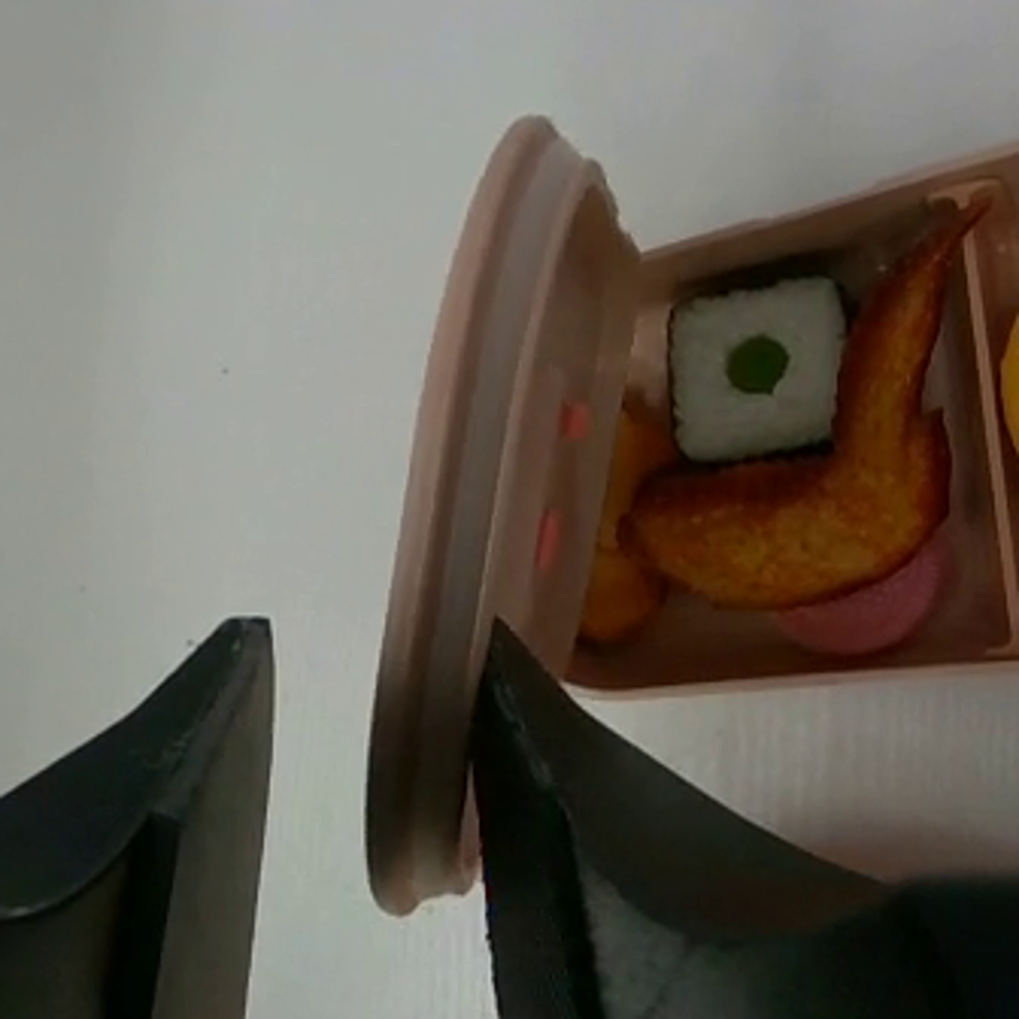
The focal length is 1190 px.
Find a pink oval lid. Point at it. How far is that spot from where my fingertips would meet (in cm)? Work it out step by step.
Where the fingertips would meet: pixel (362, 646), depth ≈ 14.9 cm
Pink oval lid: pixel (538, 310), depth ≈ 13.0 cm
Ahead = object depth - fingertip depth = 13.0 - 14.9 = -1.9 cm
Right of the fingertips ≈ 1.9 cm
Down from the fingertips ≈ -3.9 cm
Straight-line distance = sqrt(ahead^2 + right^2 + down^2) = sqrt((-1.9)^2 + 1.9^2 + (-3.9)^2) = 4.7 cm
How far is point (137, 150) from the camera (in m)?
0.440
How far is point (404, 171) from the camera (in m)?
0.367
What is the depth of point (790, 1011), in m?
0.038
